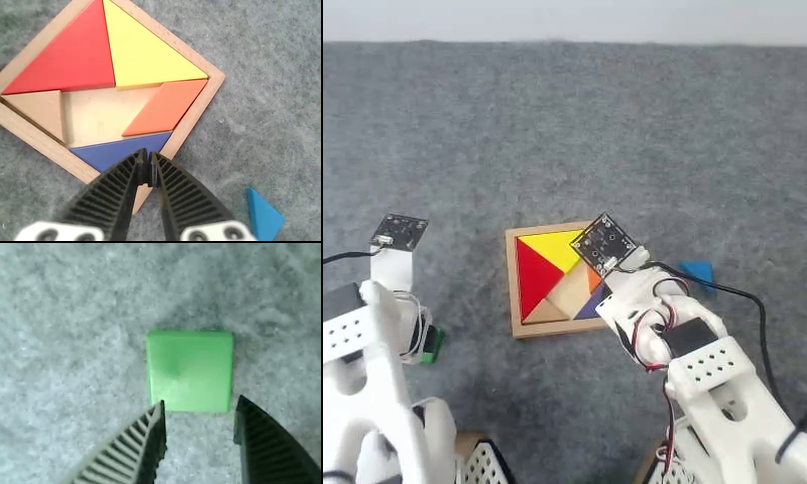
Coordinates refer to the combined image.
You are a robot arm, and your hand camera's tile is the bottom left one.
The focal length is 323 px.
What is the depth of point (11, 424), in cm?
15.7
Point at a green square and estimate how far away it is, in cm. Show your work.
Position in the image: (188, 370)
Edge pixels: (147, 371), (232, 371)
Size in pixels = 232 - 147 = 85 px
Real size ≈ 3.6 cm
Distance from the camera = focal length * real size / size in pixels = 323 * 3.6 / 85 = 13.7 cm
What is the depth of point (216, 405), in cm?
14.3
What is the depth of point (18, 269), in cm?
12.9
